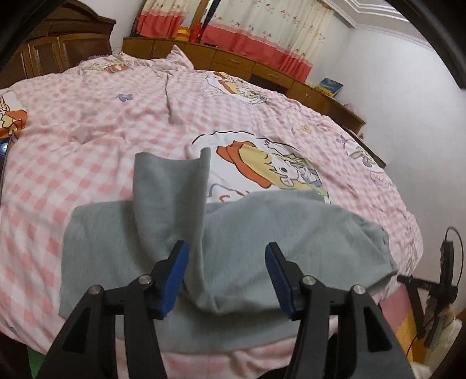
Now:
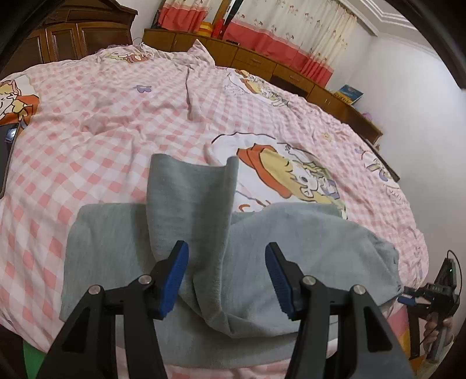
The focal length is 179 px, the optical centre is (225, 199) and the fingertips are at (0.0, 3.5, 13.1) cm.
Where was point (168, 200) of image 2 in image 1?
[151, 192]
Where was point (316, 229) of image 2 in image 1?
[297, 213]
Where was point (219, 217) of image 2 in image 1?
[197, 201]
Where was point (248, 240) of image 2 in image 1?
[229, 226]
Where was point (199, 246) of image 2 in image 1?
[181, 231]
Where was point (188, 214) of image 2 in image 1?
[170, 202]
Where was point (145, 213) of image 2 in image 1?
[132, 207]
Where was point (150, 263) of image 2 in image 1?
[140, 252]
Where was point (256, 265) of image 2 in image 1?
[239, 248]
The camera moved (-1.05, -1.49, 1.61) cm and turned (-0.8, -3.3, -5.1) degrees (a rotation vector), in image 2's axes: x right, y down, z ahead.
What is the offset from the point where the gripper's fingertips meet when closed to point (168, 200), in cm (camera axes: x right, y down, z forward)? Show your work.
Same point in image 1: (151, 192)
Lens distortion: too large to triangulate
Depth by eye ≈ 13.8 cm
Right of the camera ≈ -4.6 cm
Down from the camera ≈ 0.1 cm
From the fingertips = (right, down, depth) − fingertips = (-4.6, 0.1, 13.8) − (0.0, 3.5, 13.1) = (-4.6, -3.4, 0.7) cm
Would the fingertips close on that exact spot? no
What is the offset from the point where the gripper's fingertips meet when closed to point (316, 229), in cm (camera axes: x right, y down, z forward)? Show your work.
Same point in image 1: (297, 213)
Lens distortion: too large to triangulate
Depth by eye ≈ 23.2 cm
Right of the camera ≈ 13.1 cm
Down from the camera ≈ 4.4 cm
From the fingertips = (right, down, depth) − fingertips = (13.1, 4.4, 23.2) − (0.0, 3.5, 13.1) = (13.1, 0.9, 10.1) cm
Would the fingertips close on that exact spot? no
